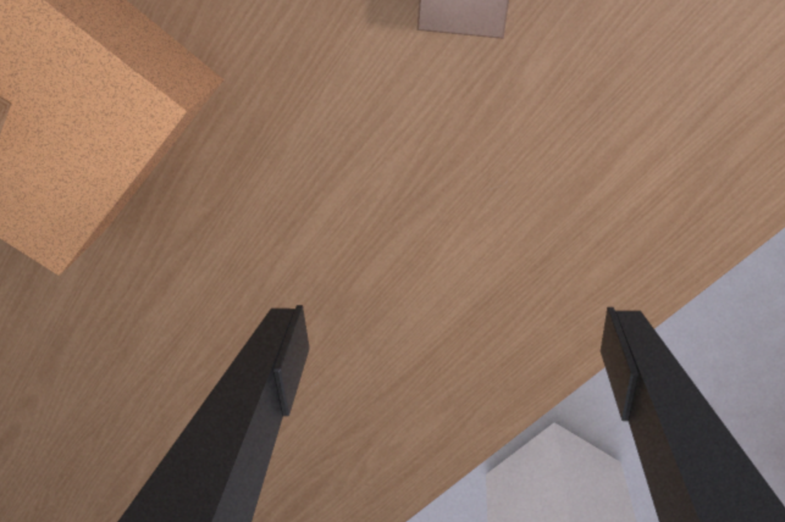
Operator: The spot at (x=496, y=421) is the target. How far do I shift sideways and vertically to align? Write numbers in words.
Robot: right: four centimetres, down: thirty-one centimetres
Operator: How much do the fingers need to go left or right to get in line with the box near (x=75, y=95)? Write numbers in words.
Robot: left: twenty centimetres
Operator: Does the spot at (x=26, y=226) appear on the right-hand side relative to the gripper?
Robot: no
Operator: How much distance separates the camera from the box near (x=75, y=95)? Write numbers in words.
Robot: thirty-one centimetres
